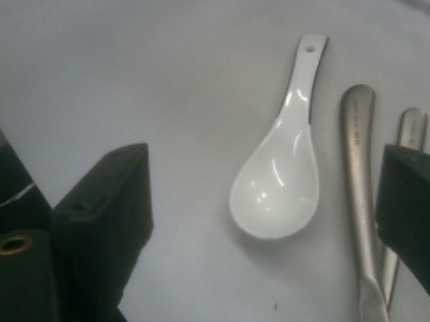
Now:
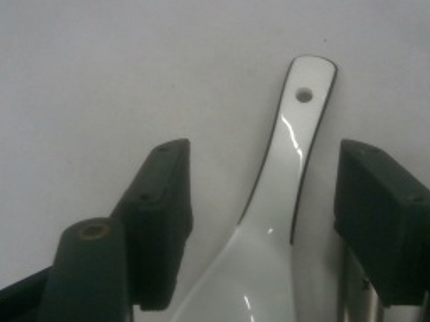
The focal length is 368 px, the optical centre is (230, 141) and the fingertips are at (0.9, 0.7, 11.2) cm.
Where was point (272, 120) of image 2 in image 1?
[291, 65]
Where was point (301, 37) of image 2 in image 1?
[304, 25]
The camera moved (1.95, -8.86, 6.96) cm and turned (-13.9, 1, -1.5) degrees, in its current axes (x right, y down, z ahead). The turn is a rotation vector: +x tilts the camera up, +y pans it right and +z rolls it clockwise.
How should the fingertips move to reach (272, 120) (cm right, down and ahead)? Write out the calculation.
Match in image 1: (291, 65)
Lens distortion: small
Without the rotation = (291, 65) rotated by (13.9, -1, 1.5) degrees = (293, -33)
Parallax in y = -33 - 120 = -153 px
Pixels from centre = -33 - 141 = -174 px
Depth = (focal length × move down - pixels from centre × move ahead) / parallax = (368 × (-8.86) - (-174) × 6.96) / (-153) = (-3260.48 - (-1211.04)) / (-153) = -2049.44 / (-153) = 13.4 cm
Right of the camera = (x - centre x) × depth / focal length = (272 - 230) × 13.4 / 368 = 1.5 cm
Down from the camera = (y - centre y) × depth / focal length = (120 - 141) × 13.4 / 368 = -0.8 cm
Offset = (right, down, depth) - fingertips = (1.5, -0.8, 13.4) - (0.9, 0.7, 11.2) = (0.6, -1.5, 2.2) cm
Between the fingers? no
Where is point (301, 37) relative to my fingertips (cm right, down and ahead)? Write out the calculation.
Match in image 1: (304, 25)
Lens distortion: small
Without the rotation = (304, 25) rotated by (13.9, -1, 1.5) degrees = (310, -81)
Parallax in y = -81 - 37 = -118 px
Pixels from centre = -81 - 141 = -222 px
Depth = (focal length × move down - pixels from centre × move ahead) / parallax = (368 × (-8.86) - (-222) × 6.96) / (-118) = (-3260.48 - (-1545.12)) / (-118) = -1715.36 / (-118) = 14.5 cm
Right of the camera = (x - centre x) × depth / focal length = (301 - 230) × 14.5 / 368 = 2.8 cm
Down from the camera = (y - centre y) × depth / focal length = (37 - 141) × 14.5 / 368 = -4.1 cm
Offset = (right, down, depth) - fingertips = (2.8, -4.1, 14.5) - (0.9, 0.7, 11.2) = (1.9, -4.8, 3.3) cm
Between the fingers? no
